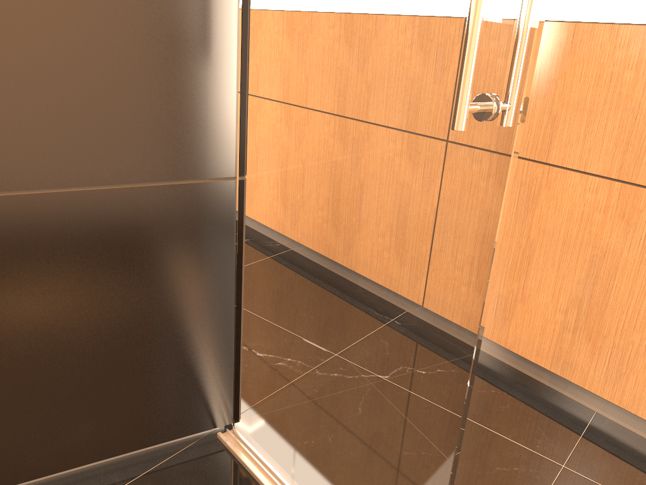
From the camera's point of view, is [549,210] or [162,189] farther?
[549,210]

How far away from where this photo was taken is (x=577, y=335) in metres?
2.20

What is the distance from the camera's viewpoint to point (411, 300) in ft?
3.87

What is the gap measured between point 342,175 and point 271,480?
1.06 m

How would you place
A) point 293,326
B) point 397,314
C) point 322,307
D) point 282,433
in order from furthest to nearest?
1. point 282,433
2. point 293,326
3. point 322,307
4. point 397,314

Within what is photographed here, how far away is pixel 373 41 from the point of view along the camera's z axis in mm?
1134

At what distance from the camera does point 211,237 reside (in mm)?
1669

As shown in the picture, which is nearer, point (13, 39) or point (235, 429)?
point (13, 39)

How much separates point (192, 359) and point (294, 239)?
23.6 inches

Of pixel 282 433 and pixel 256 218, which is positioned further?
pixel 282 433

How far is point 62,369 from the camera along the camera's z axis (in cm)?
158

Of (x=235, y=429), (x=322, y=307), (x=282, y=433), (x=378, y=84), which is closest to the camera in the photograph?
(x=378, y=84)

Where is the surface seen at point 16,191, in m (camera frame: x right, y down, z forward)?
(-0.75, -0.13, 1.37)

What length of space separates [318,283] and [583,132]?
1.25m

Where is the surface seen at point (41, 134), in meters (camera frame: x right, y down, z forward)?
(-0.68, -0.26, 1.35)

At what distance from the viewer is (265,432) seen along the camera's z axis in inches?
69.9

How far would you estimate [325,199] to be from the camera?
4.40ft

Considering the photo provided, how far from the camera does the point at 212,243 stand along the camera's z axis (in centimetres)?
168

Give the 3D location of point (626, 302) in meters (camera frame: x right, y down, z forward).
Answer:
(1.10, 0.22, 2.03)

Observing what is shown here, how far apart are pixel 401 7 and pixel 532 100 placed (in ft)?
4.25

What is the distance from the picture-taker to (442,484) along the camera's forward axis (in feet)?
3.96

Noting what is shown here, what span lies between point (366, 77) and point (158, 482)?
1382 millimetres

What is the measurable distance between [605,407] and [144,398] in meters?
1.76
